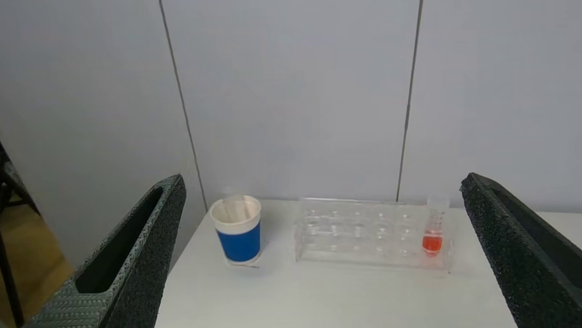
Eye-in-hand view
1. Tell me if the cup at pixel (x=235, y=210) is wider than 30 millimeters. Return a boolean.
True
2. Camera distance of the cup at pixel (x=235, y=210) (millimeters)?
573 millimeters.
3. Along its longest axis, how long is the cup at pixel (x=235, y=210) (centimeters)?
That's around 10.9 centimeters.
